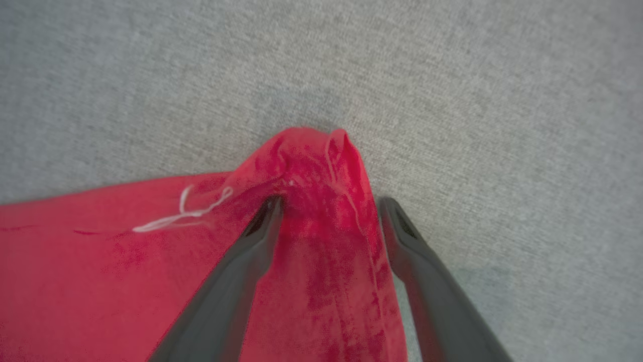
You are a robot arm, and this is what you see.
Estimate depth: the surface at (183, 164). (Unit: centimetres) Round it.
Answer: 10 cm.
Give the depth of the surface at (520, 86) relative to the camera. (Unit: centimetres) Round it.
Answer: 10 cm.
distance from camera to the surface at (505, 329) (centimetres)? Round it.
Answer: 11 cm.
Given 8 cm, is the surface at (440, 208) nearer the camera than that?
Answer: No.
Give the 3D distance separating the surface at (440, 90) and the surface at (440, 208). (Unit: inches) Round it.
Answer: 2 in.
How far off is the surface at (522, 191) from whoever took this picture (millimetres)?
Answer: 101 mm.
